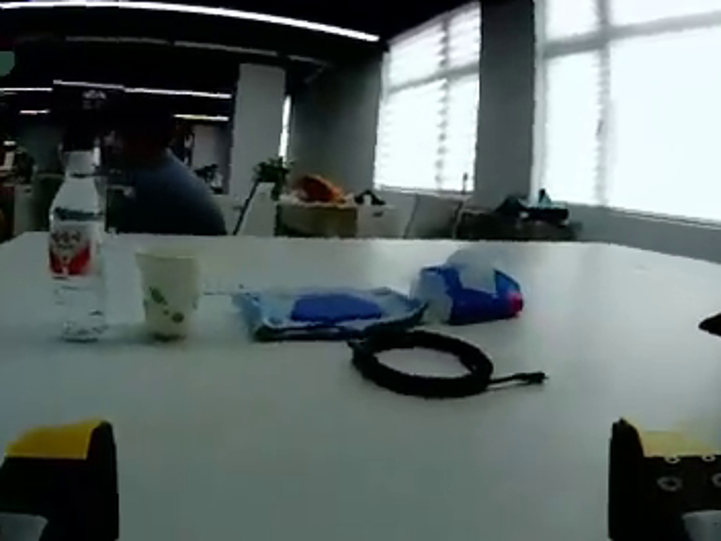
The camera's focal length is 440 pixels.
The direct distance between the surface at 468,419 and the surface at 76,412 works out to 278 millimetres.
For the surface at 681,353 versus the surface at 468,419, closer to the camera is the surface at 468,419.
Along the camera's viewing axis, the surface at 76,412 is 241 millimetres out.
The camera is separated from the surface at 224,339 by 424 millimetres.
